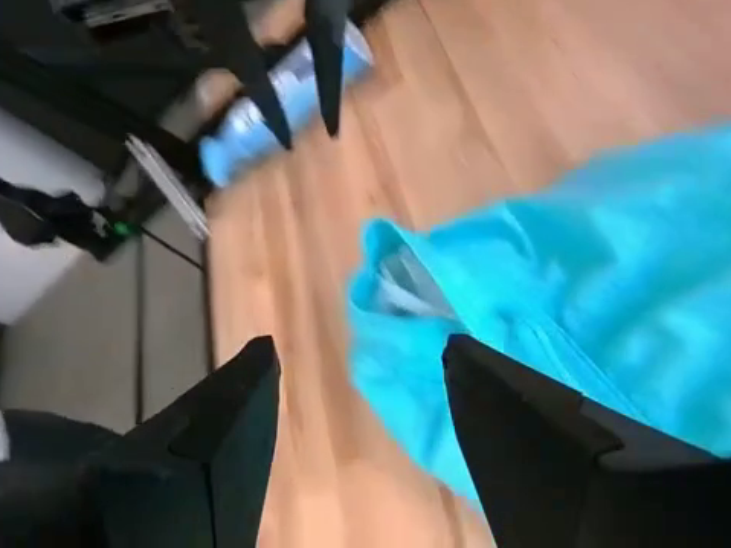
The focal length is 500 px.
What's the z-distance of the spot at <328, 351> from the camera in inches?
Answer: About 17.6 inches.
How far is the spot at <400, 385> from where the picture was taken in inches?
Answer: About 13.0 inches.
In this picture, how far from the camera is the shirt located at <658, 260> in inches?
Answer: About 10.8 inches.
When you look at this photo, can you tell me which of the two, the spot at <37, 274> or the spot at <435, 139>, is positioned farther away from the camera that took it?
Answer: The spot at <37, 274>.
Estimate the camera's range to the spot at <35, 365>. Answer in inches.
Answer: About 103.7 inches.
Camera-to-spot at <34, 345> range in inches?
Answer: About 107.6 inches.
